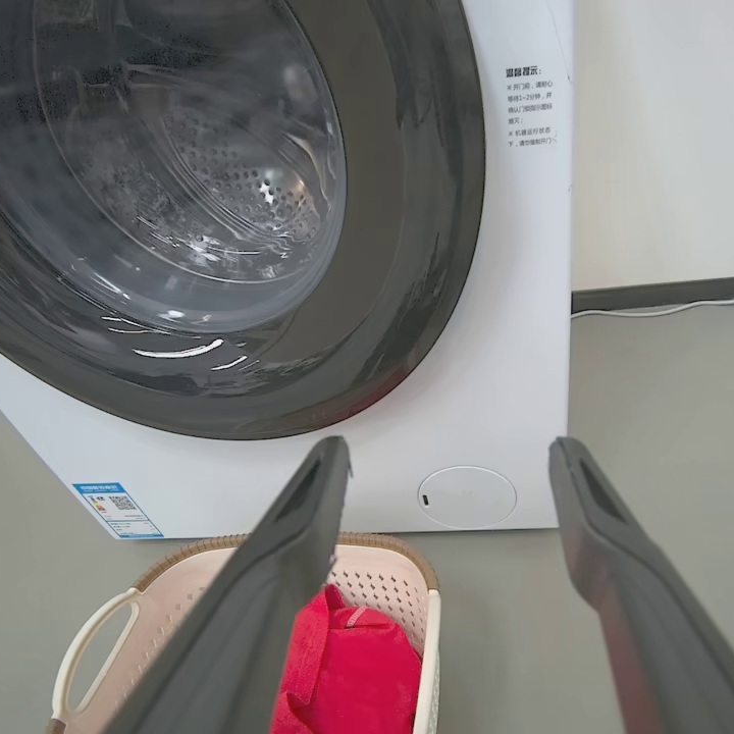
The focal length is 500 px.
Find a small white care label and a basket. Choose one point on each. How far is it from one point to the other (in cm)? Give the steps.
Small white care label: at (529, 88), depth ≈ 31.2 cm
Basket: at (384, 577), depth ≈ 47.1 cm
Gap in the image plane ≈ 39.0 cm
Depth gap = 47.1 − 31.2 = 15.9 cm
Total distance = √(gap in the image plane² + depth gap²) = √(39.0² + 15.9²) = 42.1 cm
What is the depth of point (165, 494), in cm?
59.2
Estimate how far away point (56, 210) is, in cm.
40.8
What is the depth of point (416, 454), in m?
0.518
